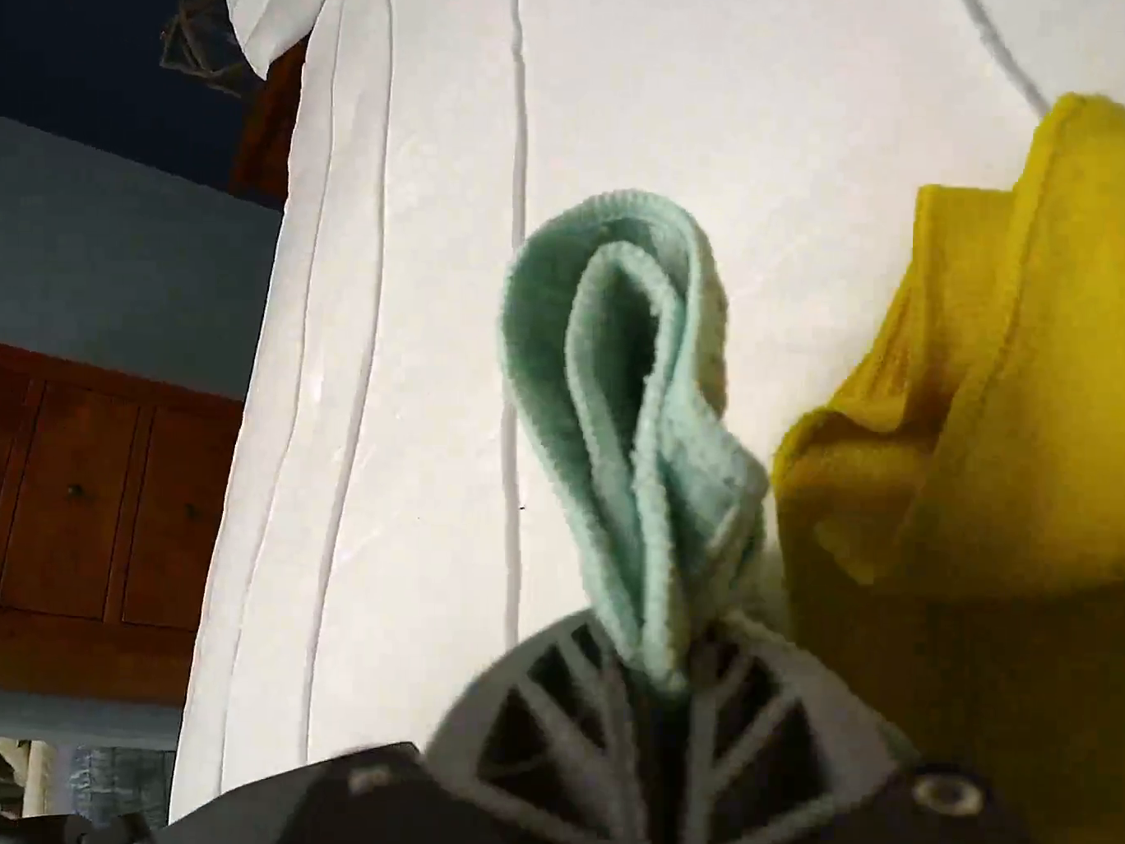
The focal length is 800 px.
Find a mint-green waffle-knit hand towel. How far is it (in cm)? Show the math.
Location: (615, 313)
Edge pixels: (576, 206), (703, 628)
Size in the image = √((703 − 576)² + (628 − 206)²) = 441 px
Actual size ≈ 6.4 cm
Distance from the camera = focal length × actual size ÷ size in the image = 800 × 6.4 ÷ 441 = 11.6 cm
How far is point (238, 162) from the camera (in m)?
2.183
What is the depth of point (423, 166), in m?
0.635
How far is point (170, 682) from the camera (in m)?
1.552
